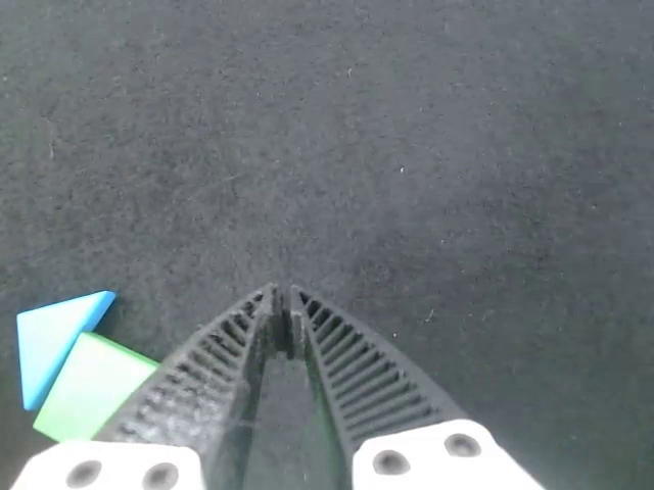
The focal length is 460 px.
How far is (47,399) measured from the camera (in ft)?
0.53

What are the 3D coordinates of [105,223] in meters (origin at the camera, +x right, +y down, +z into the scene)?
(-0.084, -0.006, 0.182)

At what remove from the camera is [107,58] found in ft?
0.65

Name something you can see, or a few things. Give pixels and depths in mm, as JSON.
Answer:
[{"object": "light blue triangle", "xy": [57, 331], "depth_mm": 166}, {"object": "green square", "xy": [92, 387], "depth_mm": 162}]

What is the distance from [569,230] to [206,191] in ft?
0.44

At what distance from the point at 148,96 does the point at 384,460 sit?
0.17 metres

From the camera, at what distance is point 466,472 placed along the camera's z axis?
0.07 meters

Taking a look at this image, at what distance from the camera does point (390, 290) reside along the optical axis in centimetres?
16.7

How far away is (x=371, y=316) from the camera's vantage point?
0.17 m

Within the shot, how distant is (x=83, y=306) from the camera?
168 millimetres

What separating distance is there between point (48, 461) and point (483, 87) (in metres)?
0.18

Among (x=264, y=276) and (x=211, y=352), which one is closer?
(x=211, y=352)

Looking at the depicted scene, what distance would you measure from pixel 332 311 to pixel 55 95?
0.526ft

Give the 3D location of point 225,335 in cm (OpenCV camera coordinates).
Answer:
(-2.2, 2.2, 10.7)

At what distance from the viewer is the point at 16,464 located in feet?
0.54

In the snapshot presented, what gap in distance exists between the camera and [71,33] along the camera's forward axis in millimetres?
202

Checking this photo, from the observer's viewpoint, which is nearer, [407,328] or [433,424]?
[433,424]

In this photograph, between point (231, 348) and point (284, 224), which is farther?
point (284, 224)
